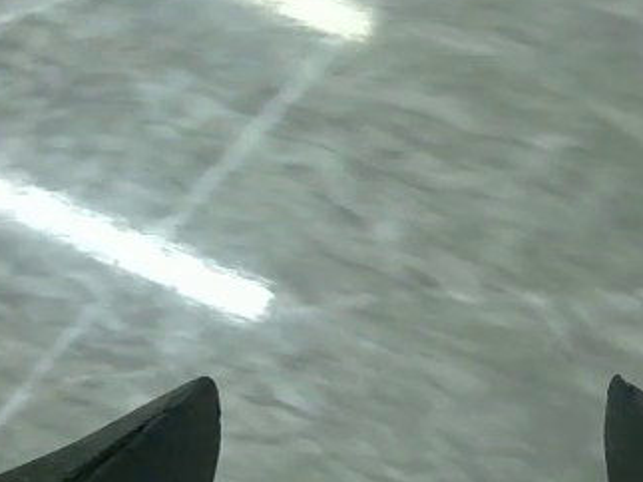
(1) How far away from the viewer does the spot at pixel column 536, row 214 sit? Roughly is fine.
Solution: 0.32 meters
(2) nearer the camera? the spot at pixel column 118, row 451 or the spot at pixel column 570, row 44
Solution: The spot at pixel column 118, row 451
(3) Compute the depth of the spot at pixel column 174, row 92 in camera coordinates. Roughly is fine.
Solution: 0.35 meters
(4) What distance is there between the spot at pixel column 536, row 214 and the spot at pixel column 174, row 92? Roughly is fine.
Solution: 0.16 meters
(5) Need depth of the spot at pixel column 375, row 4 from the camera. Roughly is fine.
Solution: 0.33 meters
(6) How far is the spot at pixel column 251, row 421 from where the picture was taken? Roughly is fine.
Solution: 0.36 meters
(7) Estimate the real-world distance between the spot at pixel column 570, row 44 and the spot at pixel column 590, row 437. Roughly is fine.
Solution: 0.17 meters
